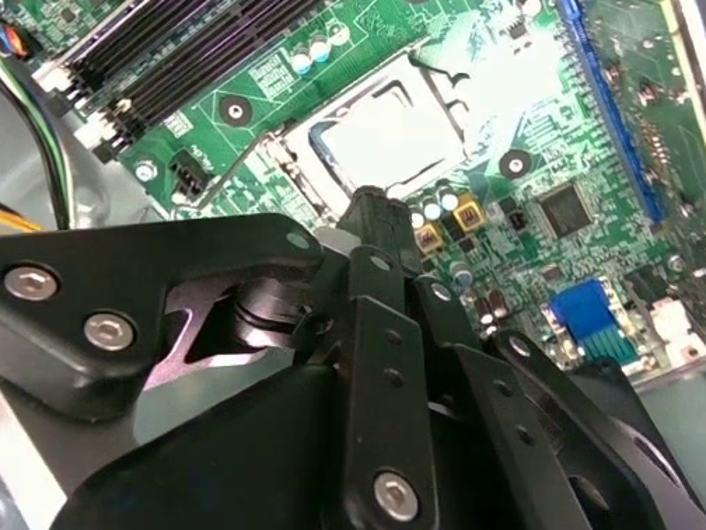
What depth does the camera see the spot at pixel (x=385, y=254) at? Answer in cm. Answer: 12.9cm
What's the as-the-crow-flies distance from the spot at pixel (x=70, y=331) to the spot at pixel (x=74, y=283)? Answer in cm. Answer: 0.9cm
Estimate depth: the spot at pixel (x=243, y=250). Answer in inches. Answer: 4.0in
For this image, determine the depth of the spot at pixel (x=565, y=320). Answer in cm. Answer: 24.0cm
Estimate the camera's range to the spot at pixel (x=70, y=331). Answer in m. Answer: 0.069m
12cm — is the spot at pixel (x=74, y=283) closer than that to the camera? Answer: yes
